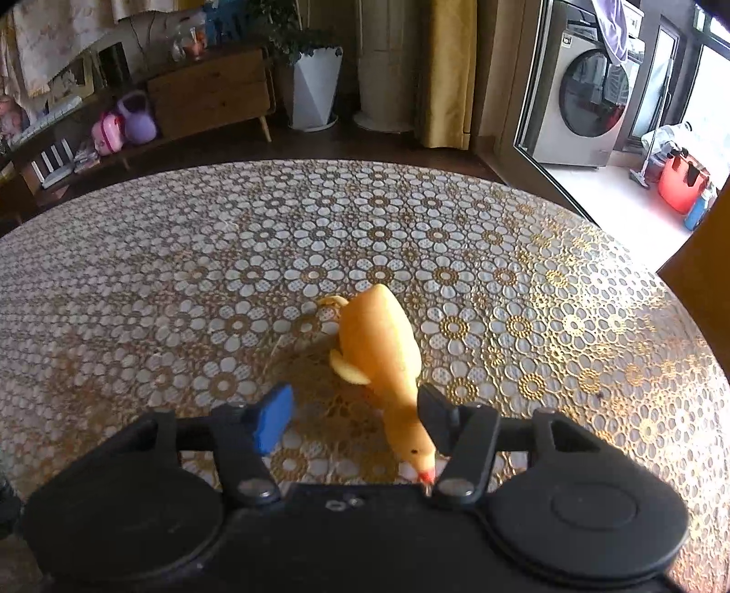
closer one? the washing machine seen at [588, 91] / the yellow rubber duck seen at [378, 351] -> The yellow rubber duck
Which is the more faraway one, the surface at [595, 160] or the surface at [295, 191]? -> The surface at [595, 160]
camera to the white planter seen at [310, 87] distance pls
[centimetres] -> ~118.2 cm
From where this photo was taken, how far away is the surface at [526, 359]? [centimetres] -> ~20.4 cm
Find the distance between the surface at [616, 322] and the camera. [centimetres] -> ~21.8 cm
